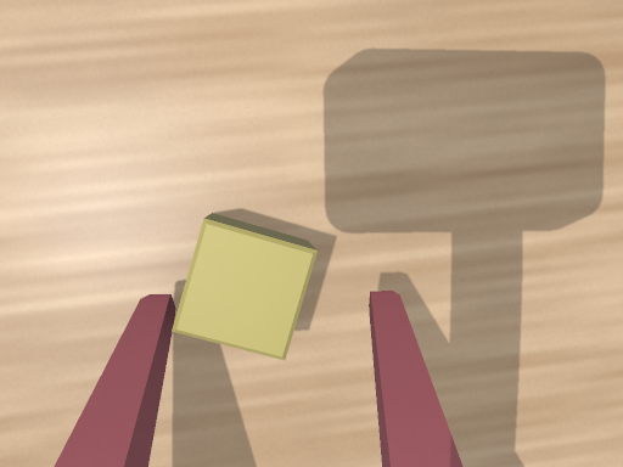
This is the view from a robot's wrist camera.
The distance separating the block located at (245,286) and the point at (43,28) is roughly 0.07 m.
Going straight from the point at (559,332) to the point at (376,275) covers 0.05 m.
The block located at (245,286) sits 0.11 m from the camera.
